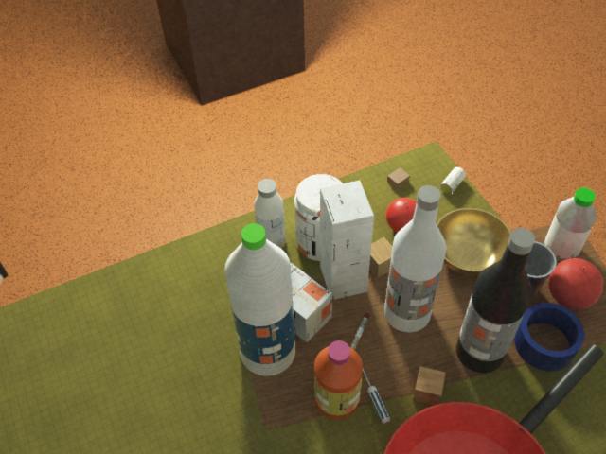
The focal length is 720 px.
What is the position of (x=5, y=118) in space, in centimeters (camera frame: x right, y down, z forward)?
(-109.2, -39.8, 263.5)

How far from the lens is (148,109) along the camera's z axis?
2.65m

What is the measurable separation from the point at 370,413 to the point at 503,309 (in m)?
0.26

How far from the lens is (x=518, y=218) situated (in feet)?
7.56

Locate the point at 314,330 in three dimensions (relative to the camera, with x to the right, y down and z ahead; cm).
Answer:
(1.9, 16.6, 114.7)

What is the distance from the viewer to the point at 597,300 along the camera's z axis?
1143 mm

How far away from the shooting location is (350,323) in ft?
3.84

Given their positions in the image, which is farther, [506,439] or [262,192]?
[262,192]

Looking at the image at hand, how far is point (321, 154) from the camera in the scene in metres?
2.49

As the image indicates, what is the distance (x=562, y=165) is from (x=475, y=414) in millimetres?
1615

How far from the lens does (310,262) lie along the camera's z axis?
4.083ft

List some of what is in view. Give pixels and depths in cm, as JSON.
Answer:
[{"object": "screwdriver", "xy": [377, 402], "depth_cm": 107.1}, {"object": "bottle", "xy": [416, 266], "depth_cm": 100.9}, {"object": "block", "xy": [381, 257], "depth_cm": 119.6}, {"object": "bowl", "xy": [472, 239], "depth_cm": 126.0}]

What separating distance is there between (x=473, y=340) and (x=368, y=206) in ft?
0.82

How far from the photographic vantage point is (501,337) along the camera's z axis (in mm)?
1020

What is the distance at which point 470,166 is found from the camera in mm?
2445

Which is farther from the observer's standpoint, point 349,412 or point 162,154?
point 162,154

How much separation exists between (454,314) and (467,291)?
5.1 cm

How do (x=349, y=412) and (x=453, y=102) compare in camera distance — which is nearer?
(x=349, y=412)
